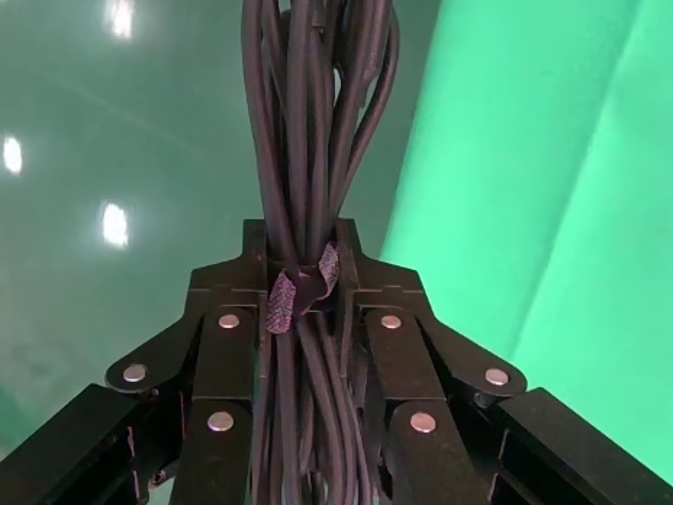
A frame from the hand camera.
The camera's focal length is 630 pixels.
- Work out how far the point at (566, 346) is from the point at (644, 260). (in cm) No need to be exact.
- That's roughly 8 cm.
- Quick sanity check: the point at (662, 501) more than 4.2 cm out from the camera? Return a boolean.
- True
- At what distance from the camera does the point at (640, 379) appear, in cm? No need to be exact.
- Looks like 42 cm.
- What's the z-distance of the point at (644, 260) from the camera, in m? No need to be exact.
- About 0.40 m from the camera.
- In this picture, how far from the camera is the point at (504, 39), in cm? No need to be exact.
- Roughly 40 cm from the viewpoint.
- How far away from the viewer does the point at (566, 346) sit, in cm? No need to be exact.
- Maybe 44 cm.
